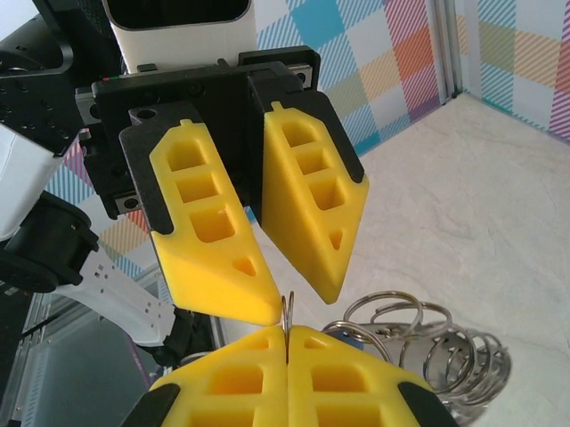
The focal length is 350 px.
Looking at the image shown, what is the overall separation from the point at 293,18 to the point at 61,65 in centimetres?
54.8

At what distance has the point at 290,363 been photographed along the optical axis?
71 mm

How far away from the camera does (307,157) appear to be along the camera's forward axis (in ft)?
0.386

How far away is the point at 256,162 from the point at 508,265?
52.9 centimetres

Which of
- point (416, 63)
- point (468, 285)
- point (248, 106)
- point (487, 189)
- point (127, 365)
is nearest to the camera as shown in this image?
point (248, 106)

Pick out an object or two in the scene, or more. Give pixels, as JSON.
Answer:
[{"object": "keyring", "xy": [459, 355]}]

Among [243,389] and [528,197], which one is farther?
[528,197]

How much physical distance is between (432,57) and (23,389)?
1224 millimetres

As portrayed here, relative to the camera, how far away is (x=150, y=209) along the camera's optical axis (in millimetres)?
95

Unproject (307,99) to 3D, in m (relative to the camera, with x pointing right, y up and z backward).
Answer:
(0.010, 0.042, -0.128)

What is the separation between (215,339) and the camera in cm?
65.2

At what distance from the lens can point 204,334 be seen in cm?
64.2

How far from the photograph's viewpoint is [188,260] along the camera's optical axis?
0.301ft

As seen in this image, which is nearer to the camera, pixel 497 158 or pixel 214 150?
pixel 214 150

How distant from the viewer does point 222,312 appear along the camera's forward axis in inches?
4.07

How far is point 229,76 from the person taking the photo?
5.08 inches

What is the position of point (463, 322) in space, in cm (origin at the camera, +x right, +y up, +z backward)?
(26.4, -15.6, -50.2)

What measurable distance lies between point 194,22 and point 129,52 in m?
0.026
